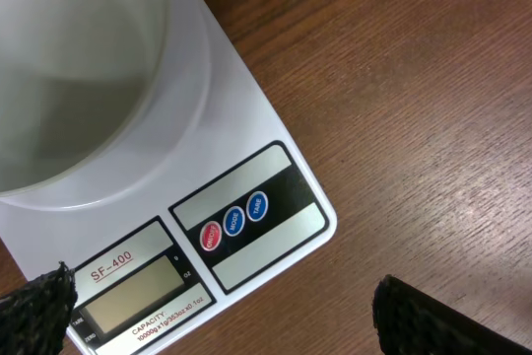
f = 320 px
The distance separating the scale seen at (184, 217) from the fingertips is 7.5 centimeters.
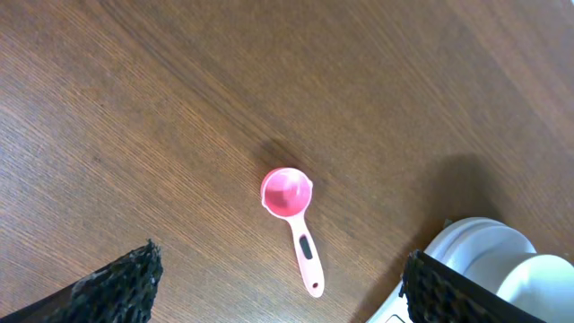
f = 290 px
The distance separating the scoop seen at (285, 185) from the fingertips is 18.9 centimeters.
